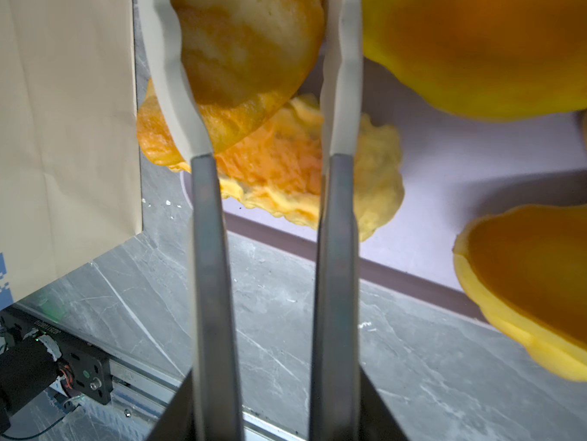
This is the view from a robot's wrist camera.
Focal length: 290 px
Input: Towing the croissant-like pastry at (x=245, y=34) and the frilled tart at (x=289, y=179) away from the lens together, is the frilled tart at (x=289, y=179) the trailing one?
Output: no
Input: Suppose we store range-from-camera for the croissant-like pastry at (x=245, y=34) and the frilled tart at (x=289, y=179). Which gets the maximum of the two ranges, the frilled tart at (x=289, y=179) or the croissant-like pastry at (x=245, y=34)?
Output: the frilled tart
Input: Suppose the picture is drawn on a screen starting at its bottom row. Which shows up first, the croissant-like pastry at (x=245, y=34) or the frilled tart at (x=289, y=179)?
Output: the frilled tart
